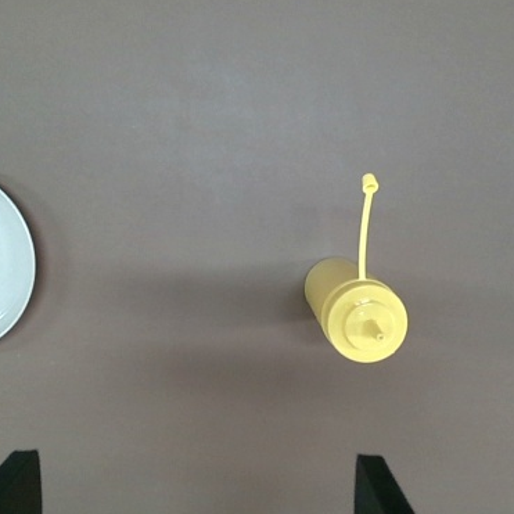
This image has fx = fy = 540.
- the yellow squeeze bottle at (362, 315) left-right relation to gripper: right
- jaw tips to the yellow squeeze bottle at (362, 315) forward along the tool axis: 23.3 centimetres
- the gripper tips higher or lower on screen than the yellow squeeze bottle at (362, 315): lower
